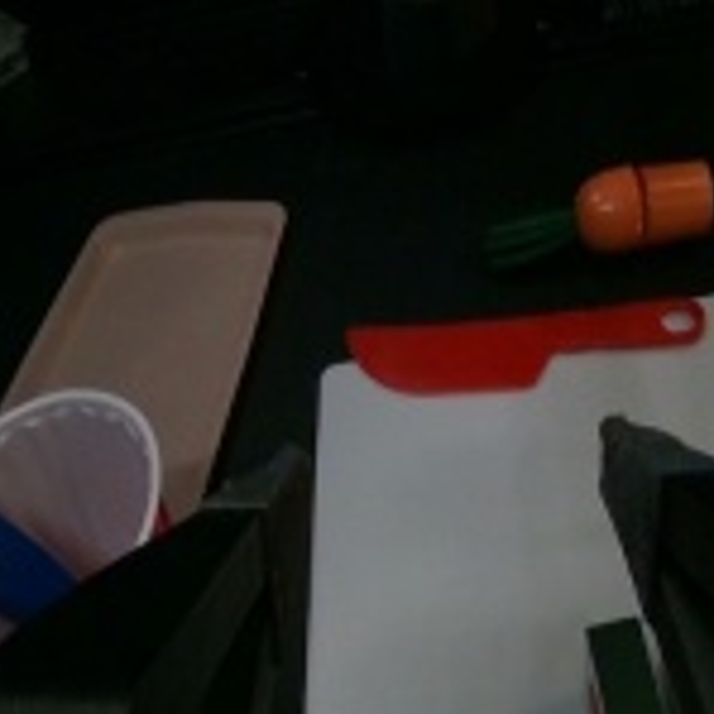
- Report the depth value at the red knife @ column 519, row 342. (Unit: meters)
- Close to 0.379 m.
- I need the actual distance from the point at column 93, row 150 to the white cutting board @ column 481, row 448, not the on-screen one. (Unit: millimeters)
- Roughly 383 mm.
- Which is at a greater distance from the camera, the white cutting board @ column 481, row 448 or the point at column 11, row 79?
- The point at column 11, row 79, it's more distant.
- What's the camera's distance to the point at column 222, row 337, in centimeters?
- Roughly 43.5 cm.
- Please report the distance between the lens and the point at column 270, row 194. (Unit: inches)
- 20.2 in or so.
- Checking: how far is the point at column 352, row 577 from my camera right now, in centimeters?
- Looks like 32.7 cm.
